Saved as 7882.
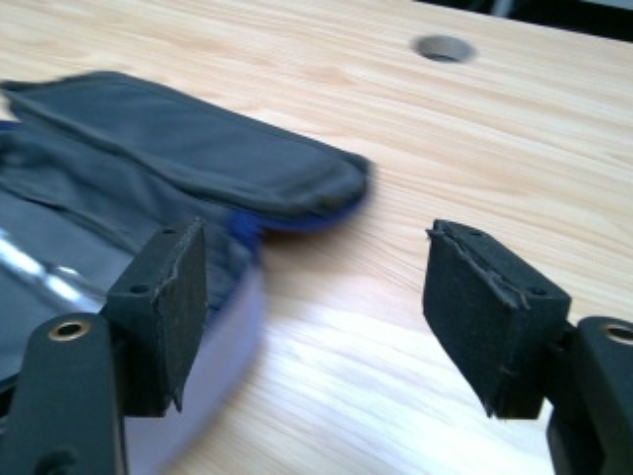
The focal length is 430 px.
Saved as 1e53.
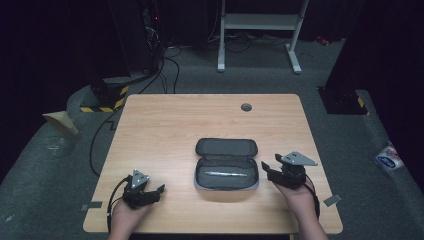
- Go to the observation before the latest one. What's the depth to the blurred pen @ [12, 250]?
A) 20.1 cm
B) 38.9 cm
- A
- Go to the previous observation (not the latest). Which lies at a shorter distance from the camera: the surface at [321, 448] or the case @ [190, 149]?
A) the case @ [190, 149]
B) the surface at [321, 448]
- B
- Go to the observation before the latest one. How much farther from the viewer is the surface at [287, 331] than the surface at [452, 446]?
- 2.6 cm
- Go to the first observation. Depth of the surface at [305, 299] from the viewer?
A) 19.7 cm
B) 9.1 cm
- A
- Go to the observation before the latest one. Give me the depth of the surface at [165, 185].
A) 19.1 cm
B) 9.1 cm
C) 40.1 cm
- A
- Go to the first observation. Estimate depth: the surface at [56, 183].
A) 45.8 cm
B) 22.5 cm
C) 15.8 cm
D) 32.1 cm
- B
